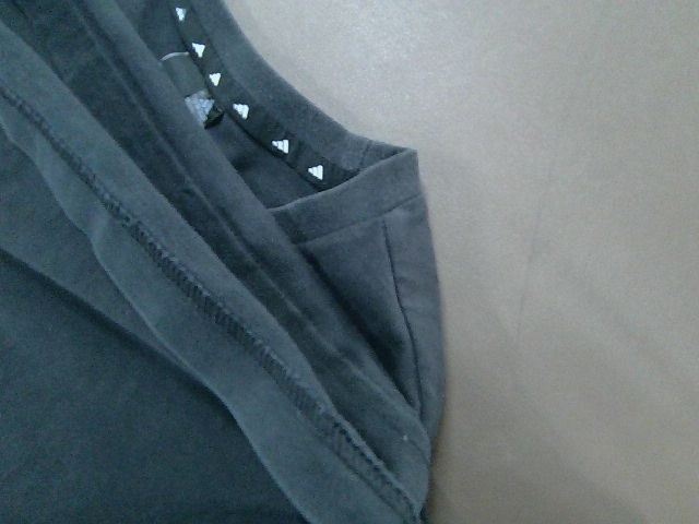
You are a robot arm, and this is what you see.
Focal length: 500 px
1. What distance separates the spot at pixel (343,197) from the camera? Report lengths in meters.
Somewhere near 0.175 meters.
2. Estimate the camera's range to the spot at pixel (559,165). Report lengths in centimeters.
It's roughly 17.5 centimeters from the lens.
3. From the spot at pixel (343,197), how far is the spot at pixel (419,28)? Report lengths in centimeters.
Around 7.5 centimeters.
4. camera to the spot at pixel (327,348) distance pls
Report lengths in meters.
Maybe 0.162 meters.
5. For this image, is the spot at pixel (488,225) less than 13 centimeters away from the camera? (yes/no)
no
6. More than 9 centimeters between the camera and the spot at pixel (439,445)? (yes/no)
yes
